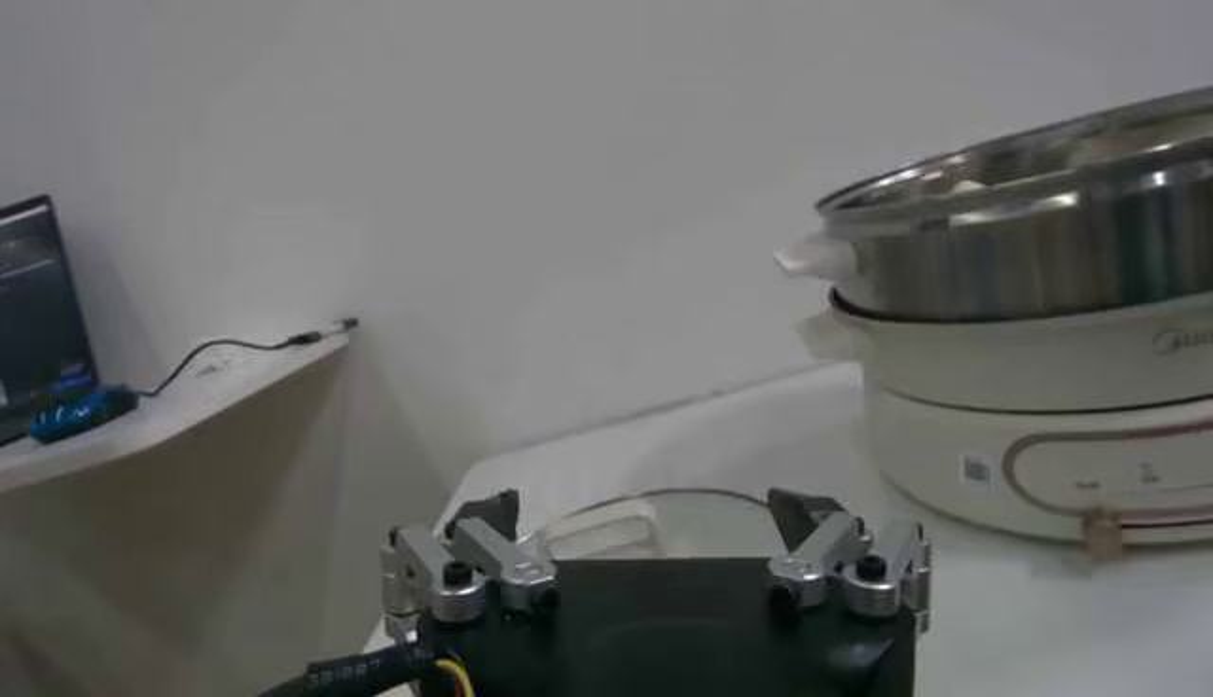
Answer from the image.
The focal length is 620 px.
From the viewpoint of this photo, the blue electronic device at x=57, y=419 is 52.2 centimeters away.
